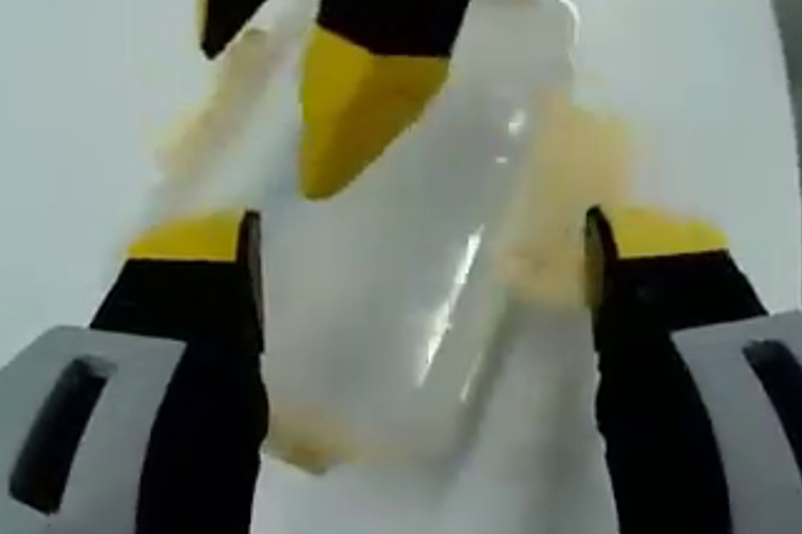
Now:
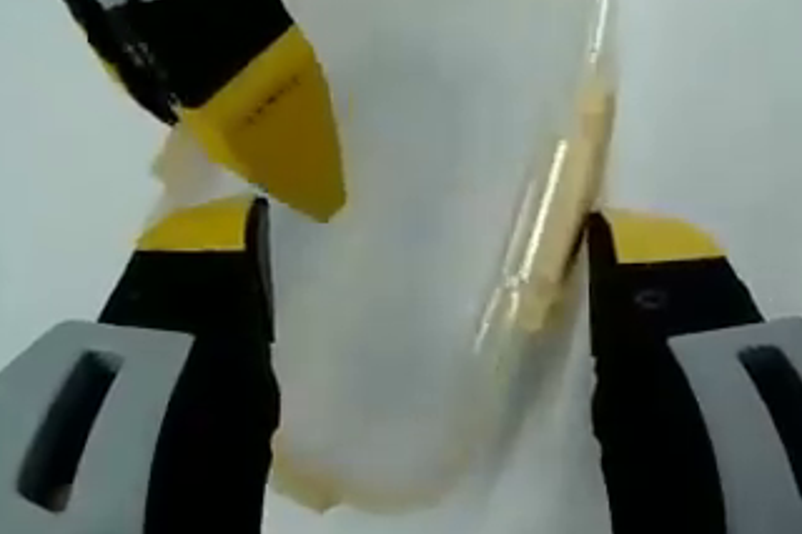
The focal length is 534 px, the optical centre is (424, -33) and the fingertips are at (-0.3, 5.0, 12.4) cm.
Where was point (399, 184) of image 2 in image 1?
[384, 184]
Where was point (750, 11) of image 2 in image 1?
[693, 72]
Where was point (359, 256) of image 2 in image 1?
[347, 244]
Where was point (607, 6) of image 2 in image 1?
[575, 53]
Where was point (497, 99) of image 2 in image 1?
[473, 123]
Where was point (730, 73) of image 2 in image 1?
[675, 121]
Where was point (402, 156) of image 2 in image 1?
[387, 162]
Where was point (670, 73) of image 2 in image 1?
[624, 116]
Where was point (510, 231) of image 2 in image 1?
[484, 234]
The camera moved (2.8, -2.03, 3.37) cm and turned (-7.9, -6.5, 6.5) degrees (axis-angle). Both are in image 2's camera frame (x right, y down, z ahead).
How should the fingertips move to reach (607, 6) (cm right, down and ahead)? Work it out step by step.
In image 1: (575, 53)
Lens distortion: small
With the camera's turn undone = (575, 53) rotated by (7.9, 6.5, -6.5) degrees = (646, -41)
Parallax in y = -41 - 6 = -47 px
Pixels from centre = -41 - (-33) = -8 px
Depth = (focal length × move down - pixels from centre × move ahead) / parallax = (534 × (-2.03) - (-8) × 3.37) / (-47) = (-1084.02 - (-26.96)) / (-47) = -1057.06 / (-47) = 22.5 cm
Right of the camera ≈ 8.1 cm
Down from the camera ≈ 1.7 cm
From the fingertips = (right, down, depth) - fingertips = (8.1, 1.7, 22.5) - (-0.3, 5.0, 12.4) = (8.4, -3.3, 10.1) cm
Between the fingers? no
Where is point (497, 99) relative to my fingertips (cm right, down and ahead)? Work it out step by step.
In image 1: (473, 123)
Lens distortion: small
With the camera's turn undone = (473, 123) rotated by (7.9, 6.5, -6.5) degrees = (546, 38)
Parallax in y = 38 - 99 = -61 px
Pixels from centre = 38 - (-33) = 71 px
Depth = (focal length × move down - pixels from centre × move ahead) / parallax = (534 × (-2.03) - 71 × 3.37) / (-61) = (-1084.02 - 239.27) / (-61) = -1323.29 / (-61) = 21.7 cm
Right of the camera ≈ 3.1 cm
Down from the camera ≈ 5.5 cm
From the fingertips = (right, down, depth) - fingertips = (3.1, 5.5, 21.7) - (-0.3, 5.0, 12.4) = (3.4, 0.5, 9.3) cm
Between the fingers? no
